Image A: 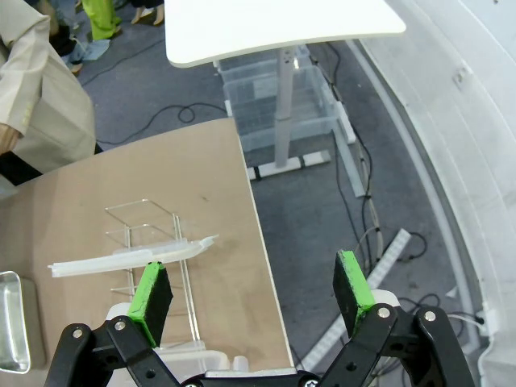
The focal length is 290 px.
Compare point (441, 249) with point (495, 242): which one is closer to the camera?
point (495, 242)
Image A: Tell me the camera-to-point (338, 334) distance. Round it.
4ft
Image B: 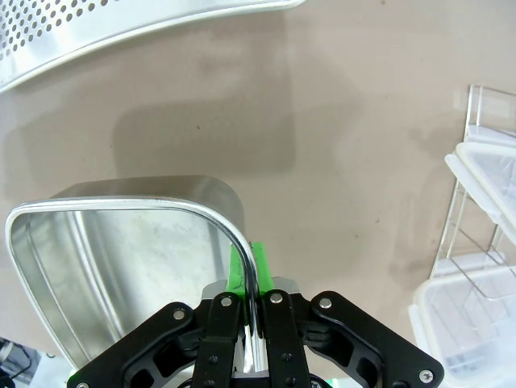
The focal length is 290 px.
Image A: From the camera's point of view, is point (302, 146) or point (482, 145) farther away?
point (302, 146)
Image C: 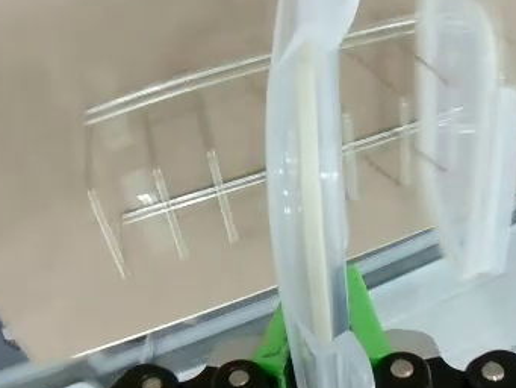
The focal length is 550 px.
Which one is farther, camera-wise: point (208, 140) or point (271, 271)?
point (271, 271)
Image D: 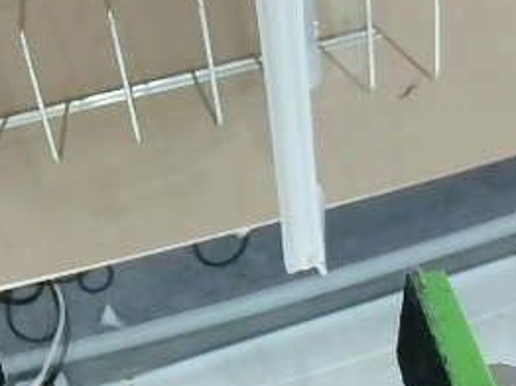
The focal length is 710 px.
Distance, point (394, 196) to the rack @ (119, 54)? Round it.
4ft
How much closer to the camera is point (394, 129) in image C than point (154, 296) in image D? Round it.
4ft
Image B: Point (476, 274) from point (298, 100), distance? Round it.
1ft
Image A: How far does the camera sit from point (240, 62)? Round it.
5ft
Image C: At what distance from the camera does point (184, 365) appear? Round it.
5ft
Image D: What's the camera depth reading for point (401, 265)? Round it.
6ft
